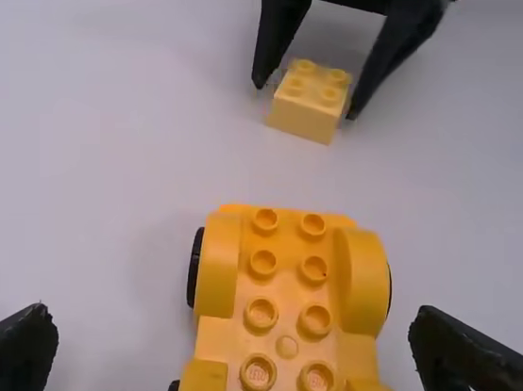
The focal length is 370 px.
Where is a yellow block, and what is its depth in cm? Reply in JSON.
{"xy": [310, 99], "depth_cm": 17.0}
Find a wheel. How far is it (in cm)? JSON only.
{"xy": [194, 259], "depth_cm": 11.2}
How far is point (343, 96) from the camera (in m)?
0.17
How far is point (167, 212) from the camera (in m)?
0.15
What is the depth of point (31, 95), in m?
0.19
